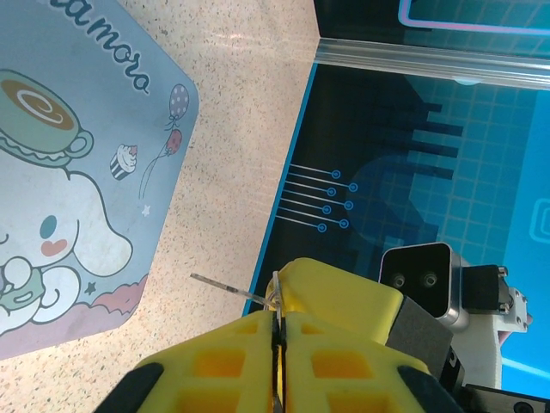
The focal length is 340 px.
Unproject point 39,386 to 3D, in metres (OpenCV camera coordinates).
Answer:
(-0.154, 0.118, 0.217)

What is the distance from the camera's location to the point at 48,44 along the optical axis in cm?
9.9

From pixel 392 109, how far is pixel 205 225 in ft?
1.55

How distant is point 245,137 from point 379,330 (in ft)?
1.20

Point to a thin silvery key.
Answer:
(225, 286)

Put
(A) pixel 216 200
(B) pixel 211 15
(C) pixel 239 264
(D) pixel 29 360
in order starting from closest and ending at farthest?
(D) pixel 29 360
(B) pixel 211 15
(A) pixel 216 200
(C) pixel 239 264

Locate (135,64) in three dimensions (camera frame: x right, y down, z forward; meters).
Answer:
(-0.055, -0.056, 0.132)

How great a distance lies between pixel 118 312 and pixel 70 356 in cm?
11.9

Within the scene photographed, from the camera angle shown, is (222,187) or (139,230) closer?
(139,230)

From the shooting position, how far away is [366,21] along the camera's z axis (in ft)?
2.02

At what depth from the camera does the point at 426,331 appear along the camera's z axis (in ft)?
0.38

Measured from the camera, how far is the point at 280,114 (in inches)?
21.41

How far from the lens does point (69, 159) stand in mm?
114

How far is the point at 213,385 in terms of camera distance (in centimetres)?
5.7

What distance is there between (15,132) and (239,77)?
31.3 cm

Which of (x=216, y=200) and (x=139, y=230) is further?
(x=216, y=200)

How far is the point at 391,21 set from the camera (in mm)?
597

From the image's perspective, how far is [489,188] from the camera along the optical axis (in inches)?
23.60
